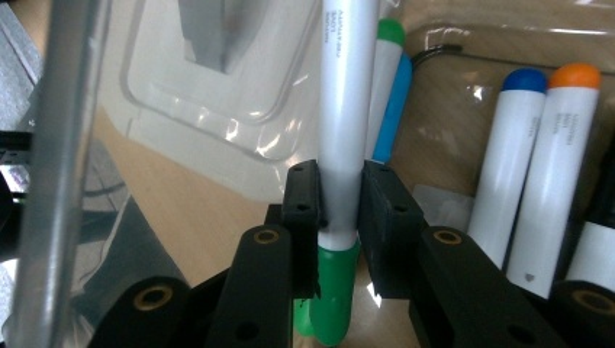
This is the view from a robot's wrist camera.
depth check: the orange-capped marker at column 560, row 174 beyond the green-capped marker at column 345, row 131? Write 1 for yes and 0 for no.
1
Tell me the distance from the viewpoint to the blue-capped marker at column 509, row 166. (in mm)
121 mm
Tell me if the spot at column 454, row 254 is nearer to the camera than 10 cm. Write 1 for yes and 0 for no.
1
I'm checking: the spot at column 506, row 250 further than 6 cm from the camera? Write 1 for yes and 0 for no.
1
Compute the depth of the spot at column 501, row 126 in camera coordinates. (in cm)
12.2 cm
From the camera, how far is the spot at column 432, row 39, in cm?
14.5 cm
